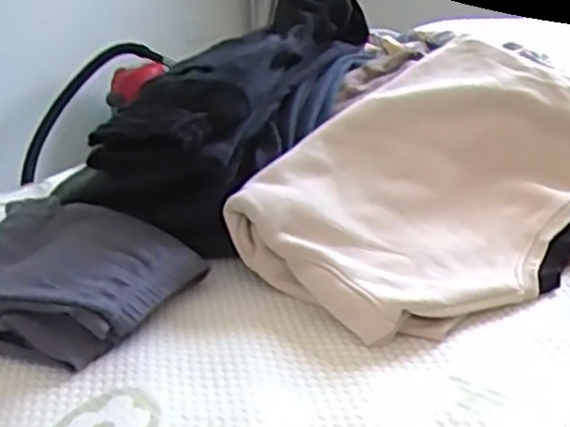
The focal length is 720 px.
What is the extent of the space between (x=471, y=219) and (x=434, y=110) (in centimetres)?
15.0

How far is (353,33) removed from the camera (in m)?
1.085

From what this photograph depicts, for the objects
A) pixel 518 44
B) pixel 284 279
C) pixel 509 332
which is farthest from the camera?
pixel 518 44

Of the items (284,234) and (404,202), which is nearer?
(284,234)

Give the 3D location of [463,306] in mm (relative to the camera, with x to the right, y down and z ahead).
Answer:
(177, 93, 713)

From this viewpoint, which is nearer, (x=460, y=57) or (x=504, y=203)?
(x=504, y=203)

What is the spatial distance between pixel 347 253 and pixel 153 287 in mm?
205

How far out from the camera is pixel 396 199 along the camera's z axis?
2.741ft

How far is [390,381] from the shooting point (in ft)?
2.078

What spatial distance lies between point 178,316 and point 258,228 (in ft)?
0.416

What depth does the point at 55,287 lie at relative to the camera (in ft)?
2.278

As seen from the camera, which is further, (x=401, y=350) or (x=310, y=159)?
(x=310, y=159)

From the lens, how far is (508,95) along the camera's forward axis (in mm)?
903

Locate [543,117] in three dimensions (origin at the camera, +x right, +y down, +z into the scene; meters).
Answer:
(0.321, -0.120, 0.898)

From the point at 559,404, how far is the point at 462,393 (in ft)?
0.251

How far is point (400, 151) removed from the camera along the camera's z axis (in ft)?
2.871

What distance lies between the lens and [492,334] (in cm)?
69.7

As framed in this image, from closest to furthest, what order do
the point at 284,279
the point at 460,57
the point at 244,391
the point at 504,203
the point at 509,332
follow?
1. the point at 244,391
2. the point at 509,332
3. the point at 284,279
4. the point at 504,203
5. the point at 460,57

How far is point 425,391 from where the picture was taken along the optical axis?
24.28 inches

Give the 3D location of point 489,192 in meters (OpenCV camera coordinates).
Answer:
(0.247, -0.025, 0.869)

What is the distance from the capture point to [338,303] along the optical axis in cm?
70.0

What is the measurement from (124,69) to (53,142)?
30.7cm

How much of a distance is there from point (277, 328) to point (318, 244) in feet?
0.321
